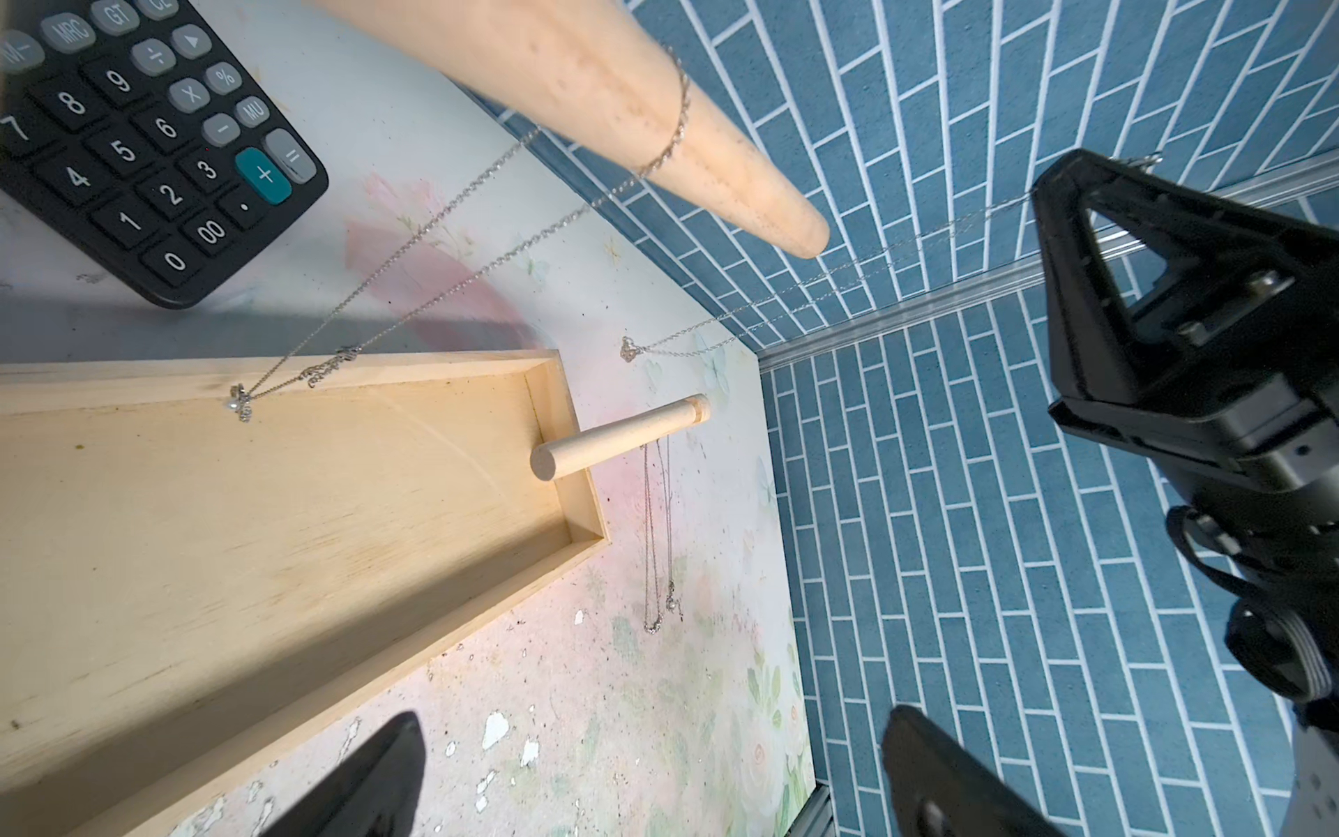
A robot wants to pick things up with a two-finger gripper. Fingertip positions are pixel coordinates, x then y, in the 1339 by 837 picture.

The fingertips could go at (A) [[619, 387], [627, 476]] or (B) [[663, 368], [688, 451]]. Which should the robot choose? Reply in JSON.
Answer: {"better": "A", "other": "slips"}

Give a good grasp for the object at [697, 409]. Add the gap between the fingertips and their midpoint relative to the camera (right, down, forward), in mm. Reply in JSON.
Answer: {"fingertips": [[592, 405], [610, 473]], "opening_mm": 36, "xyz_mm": [-29, -4, 258]}

